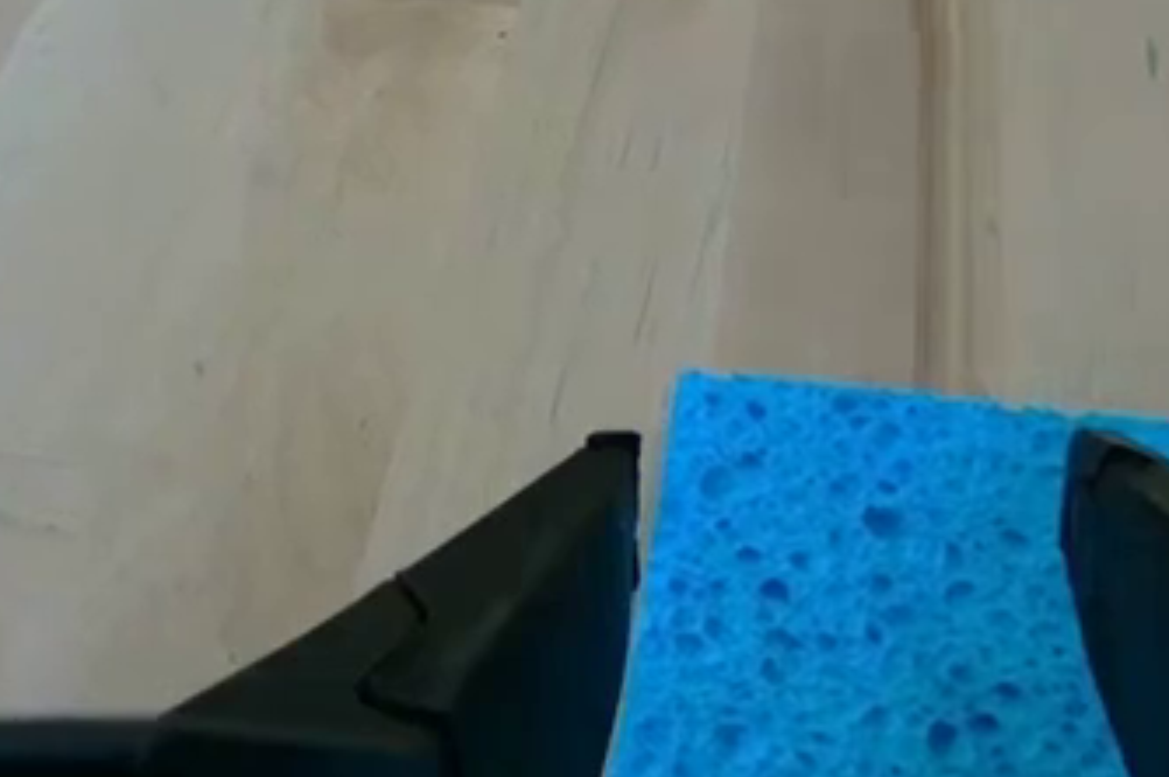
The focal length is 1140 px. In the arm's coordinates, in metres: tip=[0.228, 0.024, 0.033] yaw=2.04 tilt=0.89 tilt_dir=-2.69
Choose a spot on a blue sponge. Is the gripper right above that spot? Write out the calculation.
Blue sponge: at (848, 656)
Spot straight below the gripper: (833, 585)
Gap right in the image: about 0.001 m
Gap up in the image: about -0.009 m
Image right, in the arm's axes = (cos(yaw), sin(yaw)) = (cos(2.04), sin(2.04)) = (-0.452, 0.892)
Image up, in the arm's axes = (-sin(yaw), cos(yaw)) = (-0.892, -0.452)
Move = gap right * image right + gap up * image up = 0.001 * (-0.452, 0.892) + (-0.009) * (-0.892, -0.452) = (0.008, 0.005) m
Target = tip + move = (0.228, 0.024) + (0.008, 0.005) = (0.236, 0.029) m
Length of the move = sqrt(0.008^2 + 0.005^2) = 0.009 m
Lined up (within 0.02 m)? 0.009 < 0.02, so yes
